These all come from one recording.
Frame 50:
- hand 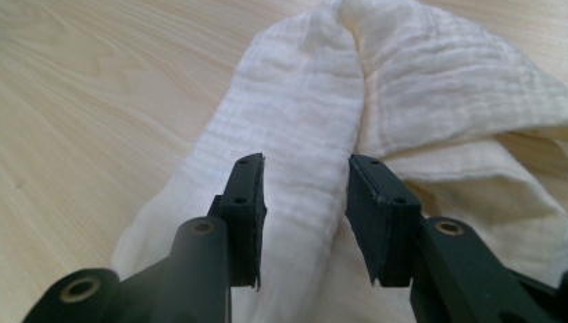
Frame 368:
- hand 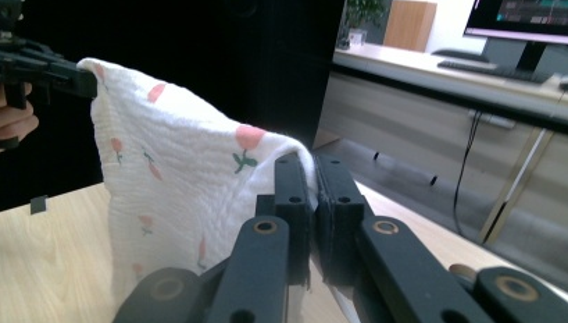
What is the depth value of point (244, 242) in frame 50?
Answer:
7.2cm
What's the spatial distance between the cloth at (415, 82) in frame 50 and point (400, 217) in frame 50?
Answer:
7.4cm
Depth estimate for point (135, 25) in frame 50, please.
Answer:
25.3cm
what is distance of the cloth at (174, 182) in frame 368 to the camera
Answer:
19.1cm
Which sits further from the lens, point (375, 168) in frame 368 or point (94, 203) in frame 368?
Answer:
point (375, 168) in frame 368
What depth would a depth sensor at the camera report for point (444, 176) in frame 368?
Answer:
153.6cm
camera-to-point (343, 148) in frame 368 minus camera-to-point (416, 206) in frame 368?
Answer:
61.3cm
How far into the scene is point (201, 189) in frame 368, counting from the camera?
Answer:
16.9cm
